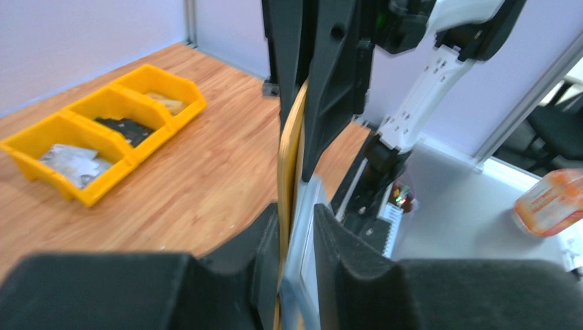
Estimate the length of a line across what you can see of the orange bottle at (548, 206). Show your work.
Actual size ≈ 14.6 cm
Edge pixels: (548, 173), (548, 236)
Size in pixels = 236 − 173 = 63 px
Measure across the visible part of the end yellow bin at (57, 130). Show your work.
Actual size ≈ 18.7 cm
Edge pixels: (21, 131), (119, 179)
Size in pixels = √((119 − 21)² + (179 − 131)²) = 109 px
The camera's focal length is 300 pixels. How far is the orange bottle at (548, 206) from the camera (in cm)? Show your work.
Depth = focal length × actual size / size in pixels = 300 × 14.6 / 63 = 69.5 cm
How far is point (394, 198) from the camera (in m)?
0.699
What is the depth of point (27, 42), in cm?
62.6
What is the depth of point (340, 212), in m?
0.641
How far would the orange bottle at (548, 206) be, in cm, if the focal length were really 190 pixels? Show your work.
Depth = focal length × actual size / size in pixels = 190 × 14.6 / 63 = 44.0 cm
